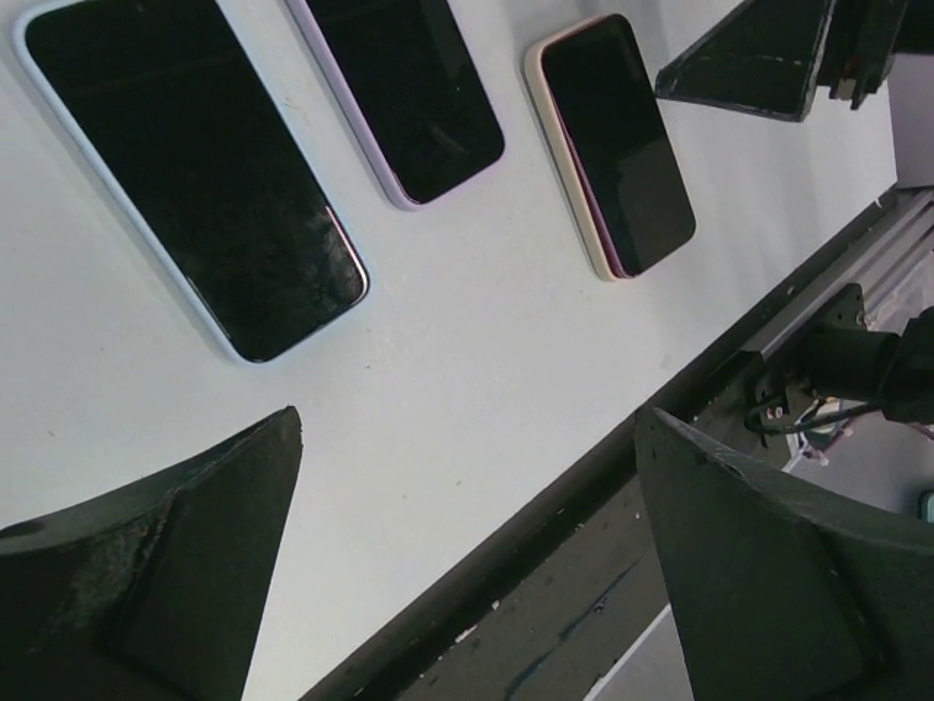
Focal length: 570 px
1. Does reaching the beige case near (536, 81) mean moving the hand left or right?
right
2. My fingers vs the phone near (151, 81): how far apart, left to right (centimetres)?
11.9 centimetres to the left
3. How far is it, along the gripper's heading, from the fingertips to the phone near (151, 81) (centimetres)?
13.5 centimetres
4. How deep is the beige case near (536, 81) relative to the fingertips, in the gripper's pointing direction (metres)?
0.239 metres
